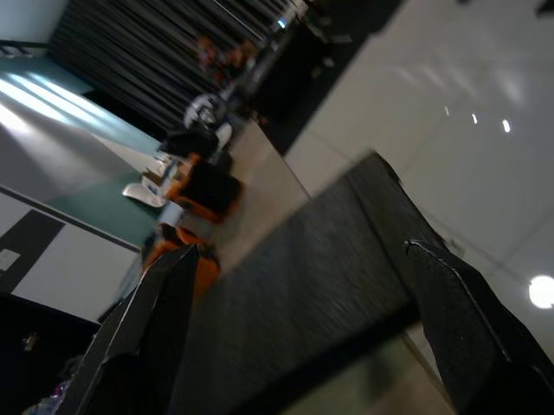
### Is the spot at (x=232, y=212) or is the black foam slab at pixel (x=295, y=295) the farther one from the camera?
The spot at (x=232, y=212)

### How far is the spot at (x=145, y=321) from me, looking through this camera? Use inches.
2.7 inches

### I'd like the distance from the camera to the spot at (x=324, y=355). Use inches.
7.1 inches

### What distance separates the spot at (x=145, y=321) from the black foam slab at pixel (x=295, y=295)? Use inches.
6.3 inches

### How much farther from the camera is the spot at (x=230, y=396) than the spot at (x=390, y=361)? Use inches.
2.2 inches

